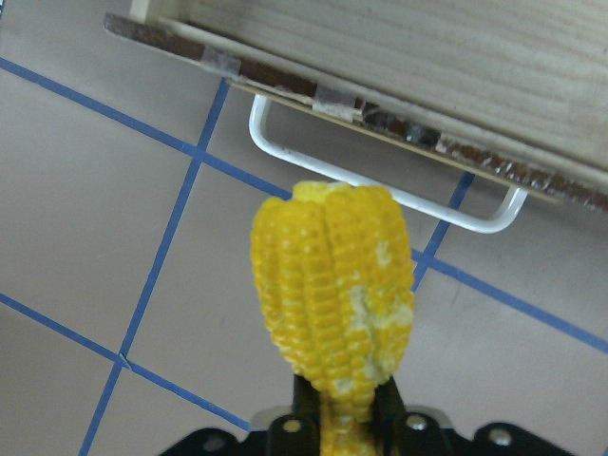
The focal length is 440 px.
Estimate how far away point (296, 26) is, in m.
0.286
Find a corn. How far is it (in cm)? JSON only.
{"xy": [330, 247], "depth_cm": 12.5}
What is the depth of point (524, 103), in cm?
27.5
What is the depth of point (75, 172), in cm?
45.3
